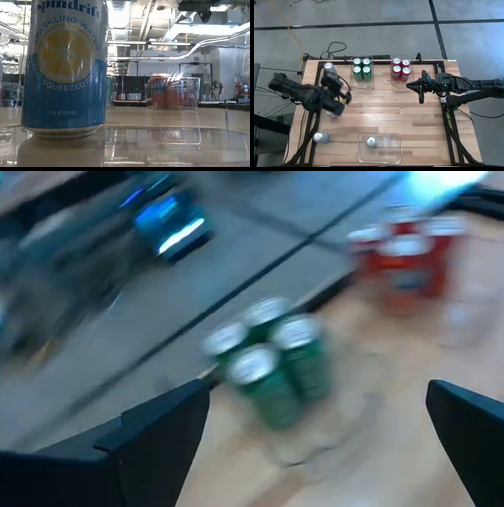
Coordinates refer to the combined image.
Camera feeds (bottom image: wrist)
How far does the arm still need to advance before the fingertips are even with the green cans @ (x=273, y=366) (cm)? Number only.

23.4

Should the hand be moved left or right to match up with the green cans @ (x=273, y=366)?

left

